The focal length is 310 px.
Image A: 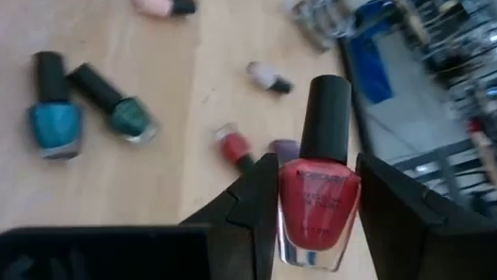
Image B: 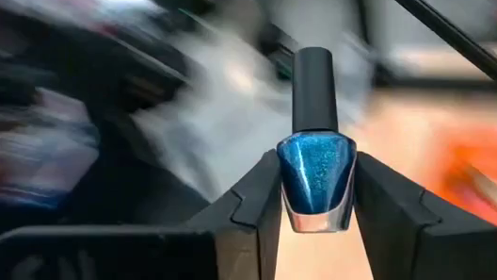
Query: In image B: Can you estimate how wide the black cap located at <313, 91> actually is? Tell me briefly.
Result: The black cap located at <313, 91>: about 0.6 in.
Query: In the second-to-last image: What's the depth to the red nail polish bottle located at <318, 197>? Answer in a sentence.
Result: Its depth is about 3.4 in.
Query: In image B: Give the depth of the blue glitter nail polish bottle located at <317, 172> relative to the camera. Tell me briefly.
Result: About 3.5 in from the camera.
